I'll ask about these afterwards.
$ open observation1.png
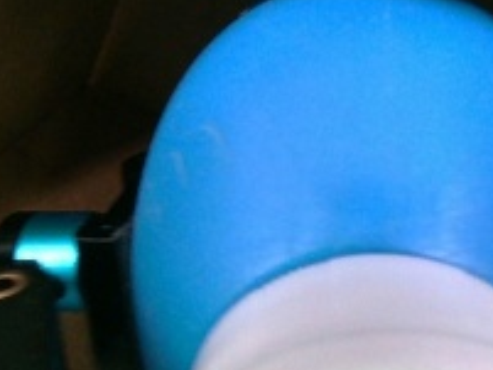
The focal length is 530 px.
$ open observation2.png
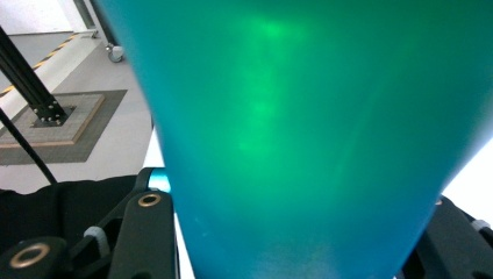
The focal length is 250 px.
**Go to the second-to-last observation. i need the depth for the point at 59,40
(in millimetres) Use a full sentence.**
Seen from the camera, the point at 59,40 lies at a depth of 156 mm.

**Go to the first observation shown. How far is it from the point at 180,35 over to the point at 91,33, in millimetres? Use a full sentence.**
The distance from the point at 180,35 to the point at 91,33 is 36 mm.

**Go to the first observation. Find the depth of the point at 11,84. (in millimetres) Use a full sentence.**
Relative to the camera, the point at 11,84 sits at a depth of 132 mm.

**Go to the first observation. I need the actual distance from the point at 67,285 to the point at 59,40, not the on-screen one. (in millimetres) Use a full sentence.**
The vector from the point at 67,285 to the point at 59,40 has a length of 96 mm.

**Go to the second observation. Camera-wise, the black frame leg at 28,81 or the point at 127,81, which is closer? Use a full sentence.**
Comparing the black frame leg at 28,81 with the point at 127,81, the nearer to the camera is the black frame leg at 28,81.

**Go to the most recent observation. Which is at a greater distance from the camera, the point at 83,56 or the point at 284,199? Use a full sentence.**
Between the point at 284,199 and the point at 83,56, the one that lies farther from the camera is the point at 83,56.

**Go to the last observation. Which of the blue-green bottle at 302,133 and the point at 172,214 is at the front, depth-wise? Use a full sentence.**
Between the point at 172,214 and the blue-green bottle at 302,133, the nearer to the camera turns out to be the blue-green bottle at 302,133.

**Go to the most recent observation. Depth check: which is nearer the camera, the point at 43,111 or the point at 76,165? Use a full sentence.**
Of the point at 43,111 and the point at 76,165, nearest the camera position is the point at 76,165.

